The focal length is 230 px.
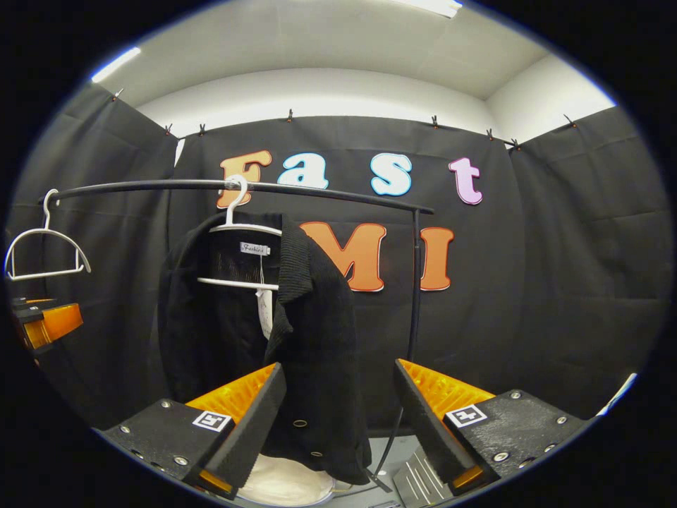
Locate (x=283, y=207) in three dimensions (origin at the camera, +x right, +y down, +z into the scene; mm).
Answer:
(-255, -246, 1011)

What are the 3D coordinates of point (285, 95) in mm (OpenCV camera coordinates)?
(-352, -1233, 1142)

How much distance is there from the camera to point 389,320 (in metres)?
0.96

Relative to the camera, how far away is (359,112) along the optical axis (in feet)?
3.64

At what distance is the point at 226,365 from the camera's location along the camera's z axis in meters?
0.37

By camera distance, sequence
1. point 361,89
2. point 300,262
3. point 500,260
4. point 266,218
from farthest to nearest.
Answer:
point 361,89, point 500,260, point 266,218, point 300,262

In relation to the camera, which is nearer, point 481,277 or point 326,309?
point 326,309

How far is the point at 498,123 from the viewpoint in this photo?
1105 mm

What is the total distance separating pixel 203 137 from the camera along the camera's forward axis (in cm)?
108.9

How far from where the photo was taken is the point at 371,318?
0.97m

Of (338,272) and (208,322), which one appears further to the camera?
(208,322)

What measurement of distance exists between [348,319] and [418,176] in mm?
986

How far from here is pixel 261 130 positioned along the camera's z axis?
1077 mm

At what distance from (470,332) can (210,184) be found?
1.26 metres

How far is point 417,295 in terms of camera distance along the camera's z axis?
0.53m

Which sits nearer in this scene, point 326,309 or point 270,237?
point 326,309

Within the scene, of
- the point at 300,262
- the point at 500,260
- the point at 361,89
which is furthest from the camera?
the point at 361,89

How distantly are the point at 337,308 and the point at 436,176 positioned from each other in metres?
1.03

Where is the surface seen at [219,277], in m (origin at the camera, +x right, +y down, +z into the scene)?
(-0.213, 0.047, 0.362)

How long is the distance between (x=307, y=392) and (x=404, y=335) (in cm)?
79.7

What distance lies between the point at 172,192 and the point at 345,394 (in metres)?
1.44

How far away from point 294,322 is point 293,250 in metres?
0.11

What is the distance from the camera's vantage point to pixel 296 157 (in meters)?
1.04
